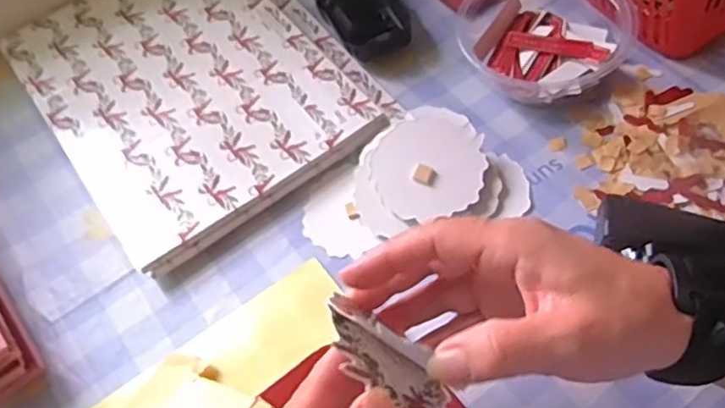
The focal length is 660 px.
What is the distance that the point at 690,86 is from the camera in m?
0.42

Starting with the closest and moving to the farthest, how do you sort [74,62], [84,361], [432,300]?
[432,300] < [84,361] < [74,62]

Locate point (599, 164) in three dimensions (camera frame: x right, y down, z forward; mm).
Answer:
(152, -25, 403)

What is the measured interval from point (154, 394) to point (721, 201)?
0.34 meters

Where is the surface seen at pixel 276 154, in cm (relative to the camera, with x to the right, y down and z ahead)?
(-5.1, -3.1, 44.8)

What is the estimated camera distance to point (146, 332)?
0.41 meters

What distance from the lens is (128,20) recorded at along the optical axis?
0.55 m

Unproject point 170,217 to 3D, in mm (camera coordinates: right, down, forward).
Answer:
(-112, 9, 438)

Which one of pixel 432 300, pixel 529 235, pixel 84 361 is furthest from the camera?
pixel 84 361

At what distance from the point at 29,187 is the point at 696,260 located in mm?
431

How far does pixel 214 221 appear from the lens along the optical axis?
0.43 metres

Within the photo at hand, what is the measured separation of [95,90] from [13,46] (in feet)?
0.31

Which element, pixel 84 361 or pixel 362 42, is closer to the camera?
pixel 84 361

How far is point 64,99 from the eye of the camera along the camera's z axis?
0.52 meters

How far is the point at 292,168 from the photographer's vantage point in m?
0.44

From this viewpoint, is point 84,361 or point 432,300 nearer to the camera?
point 432,300

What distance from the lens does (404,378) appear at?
272mm

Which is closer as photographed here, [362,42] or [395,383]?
[395,383]

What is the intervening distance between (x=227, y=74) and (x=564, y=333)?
34.1cm

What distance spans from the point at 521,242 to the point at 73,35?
1.395ft

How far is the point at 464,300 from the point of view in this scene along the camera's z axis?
1.014 ft

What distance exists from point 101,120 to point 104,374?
0.18 meters

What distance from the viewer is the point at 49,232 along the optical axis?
1.558 ft
